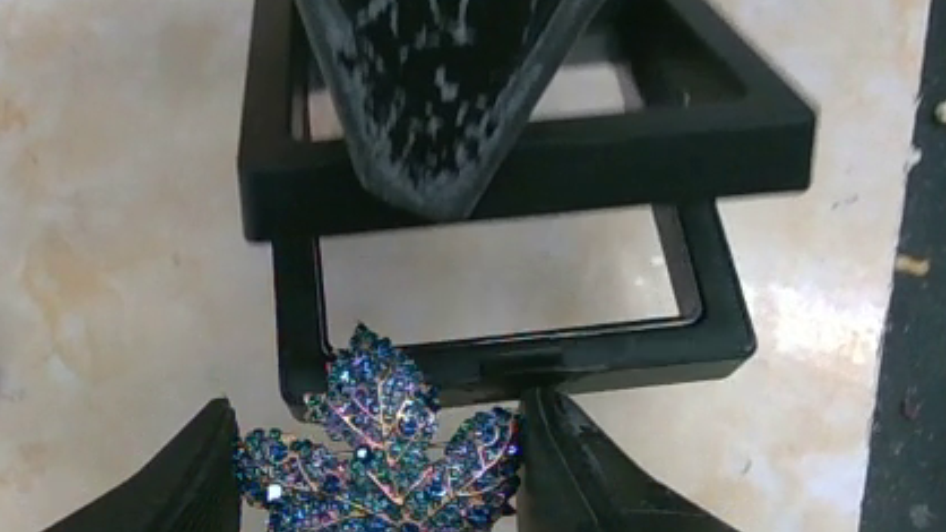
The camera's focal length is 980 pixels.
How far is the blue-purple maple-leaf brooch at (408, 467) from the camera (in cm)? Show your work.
Physical size ≈ 3.7 cm
Endpoints: (271, 520), (520, 424)
Apparent size = √((520 - 271)² + (520 - 424)²) = 267 px
Depth = focal length × physical size / apparent size = 980 × 3.7 / 267 = 13.6 cm
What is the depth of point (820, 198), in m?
0.208
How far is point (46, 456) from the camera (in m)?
0.212
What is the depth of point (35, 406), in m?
0.216
